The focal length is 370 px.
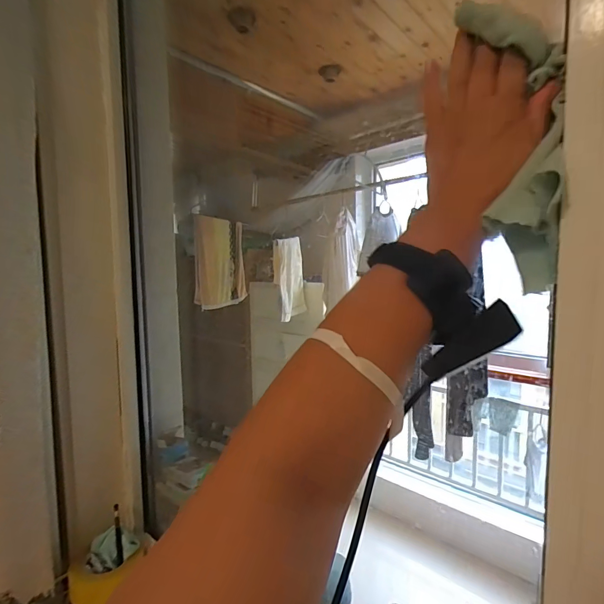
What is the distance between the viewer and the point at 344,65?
1.828 meters

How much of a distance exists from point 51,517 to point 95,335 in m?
0.346

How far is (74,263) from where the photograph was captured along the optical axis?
30.59 inches

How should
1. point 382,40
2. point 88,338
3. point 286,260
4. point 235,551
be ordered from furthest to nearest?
point 286,260 > point 382,40 > point 88,338 > point 235,551

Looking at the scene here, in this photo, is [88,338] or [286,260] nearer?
[88,338]

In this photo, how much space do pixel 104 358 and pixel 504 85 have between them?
0.844 metres

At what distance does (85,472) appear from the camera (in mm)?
751

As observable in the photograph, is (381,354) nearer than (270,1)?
Yes

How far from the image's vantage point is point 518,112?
0.863ft

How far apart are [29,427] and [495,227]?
0.771 metres

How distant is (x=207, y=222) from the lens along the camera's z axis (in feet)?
4.905

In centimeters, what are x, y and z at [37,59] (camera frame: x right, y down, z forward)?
(-48.9, -44.7, 67.8)

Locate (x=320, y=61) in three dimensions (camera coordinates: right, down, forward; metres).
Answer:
(0.092, -1.176, 1.792)

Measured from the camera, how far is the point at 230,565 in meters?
0.158

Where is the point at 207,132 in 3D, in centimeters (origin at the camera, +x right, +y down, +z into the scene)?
(-47.9, -85.6, 185.6)

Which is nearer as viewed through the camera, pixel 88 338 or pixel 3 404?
pixel 3 404

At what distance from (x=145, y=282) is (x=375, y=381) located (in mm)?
723

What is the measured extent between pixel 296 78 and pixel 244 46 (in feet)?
1.526

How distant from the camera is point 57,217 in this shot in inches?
28.24

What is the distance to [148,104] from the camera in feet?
2.669

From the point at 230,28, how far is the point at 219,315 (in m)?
1.270

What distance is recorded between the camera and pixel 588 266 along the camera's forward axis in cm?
24.1

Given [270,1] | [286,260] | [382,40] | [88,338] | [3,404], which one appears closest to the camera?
[3,404]
